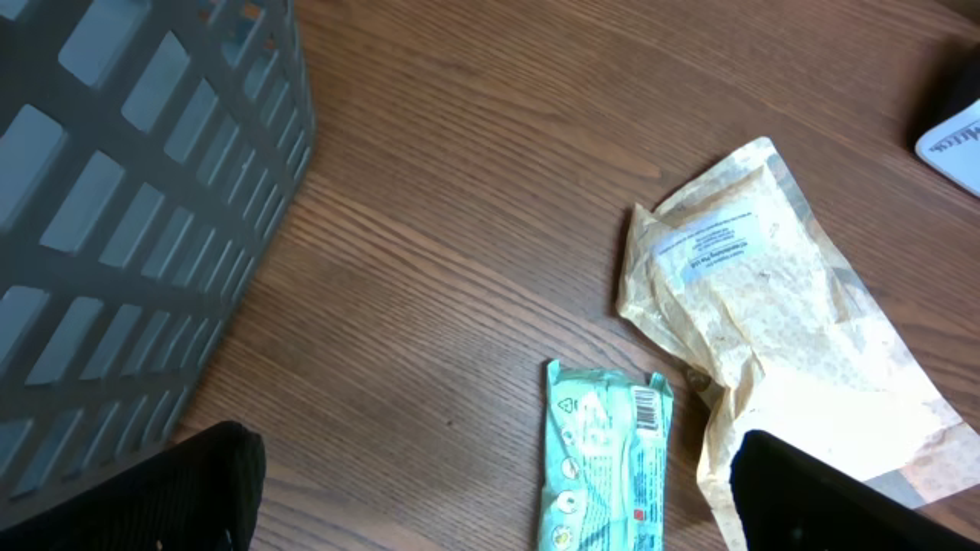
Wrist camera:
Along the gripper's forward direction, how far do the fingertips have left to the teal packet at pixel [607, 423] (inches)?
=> 6.1
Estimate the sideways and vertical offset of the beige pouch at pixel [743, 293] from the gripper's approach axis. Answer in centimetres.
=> right: 14.7, down: 6.4
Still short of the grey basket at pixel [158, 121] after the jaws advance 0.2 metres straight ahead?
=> no
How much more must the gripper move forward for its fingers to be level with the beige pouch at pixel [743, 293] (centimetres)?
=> 18.6
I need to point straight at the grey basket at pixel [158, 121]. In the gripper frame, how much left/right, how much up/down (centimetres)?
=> left: 9.6, up: 5.0
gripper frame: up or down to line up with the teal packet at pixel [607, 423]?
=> down
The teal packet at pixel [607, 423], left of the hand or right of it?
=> right
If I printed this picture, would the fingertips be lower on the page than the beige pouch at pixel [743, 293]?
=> yes
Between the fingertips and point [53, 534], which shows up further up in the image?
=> the fingertips
